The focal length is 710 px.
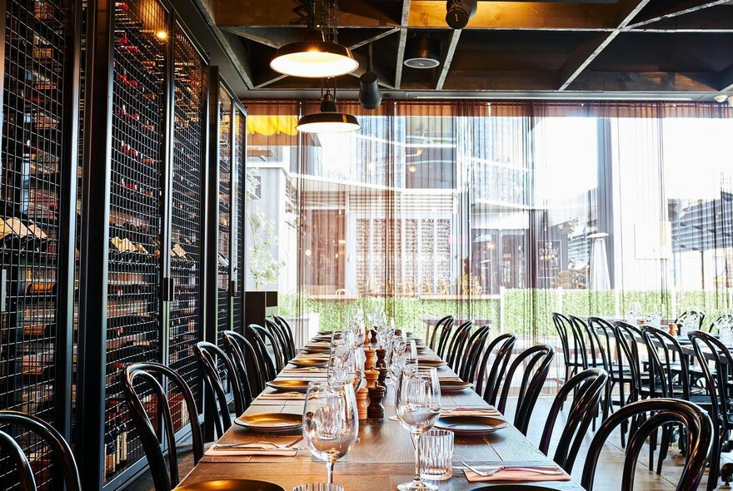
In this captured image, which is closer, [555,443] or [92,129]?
[92,129]

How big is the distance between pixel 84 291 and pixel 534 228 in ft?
18.0

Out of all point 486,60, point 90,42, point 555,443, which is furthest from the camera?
point 486,60

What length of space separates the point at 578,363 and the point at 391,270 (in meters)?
2.18

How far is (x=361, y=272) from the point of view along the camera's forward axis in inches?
304

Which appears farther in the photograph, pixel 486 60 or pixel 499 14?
pixel 486 60

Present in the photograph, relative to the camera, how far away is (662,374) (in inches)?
179

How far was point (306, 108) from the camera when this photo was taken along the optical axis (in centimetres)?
782

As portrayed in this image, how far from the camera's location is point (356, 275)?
304 inches

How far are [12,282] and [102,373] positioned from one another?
2.84 feet

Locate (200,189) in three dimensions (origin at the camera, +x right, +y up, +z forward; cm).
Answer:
(-132, 45, 562)

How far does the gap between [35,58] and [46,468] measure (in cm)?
172

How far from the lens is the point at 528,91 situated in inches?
287

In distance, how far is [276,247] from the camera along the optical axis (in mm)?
7684

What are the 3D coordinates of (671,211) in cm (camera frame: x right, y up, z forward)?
(341, 38, 793)

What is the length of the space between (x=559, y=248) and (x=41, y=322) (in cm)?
601

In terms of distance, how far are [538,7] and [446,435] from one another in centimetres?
477

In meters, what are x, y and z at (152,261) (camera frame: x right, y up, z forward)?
(-1.31, -0.10, 4.33)

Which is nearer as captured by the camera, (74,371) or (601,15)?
(74,371)

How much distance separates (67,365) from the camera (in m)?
3.09

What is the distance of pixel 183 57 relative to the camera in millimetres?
5109

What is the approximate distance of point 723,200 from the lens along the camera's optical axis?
7906 millimetres

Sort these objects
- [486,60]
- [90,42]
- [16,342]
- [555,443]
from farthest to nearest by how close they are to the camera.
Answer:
[486,60] → [555,443] → [90,42] → [16,342]
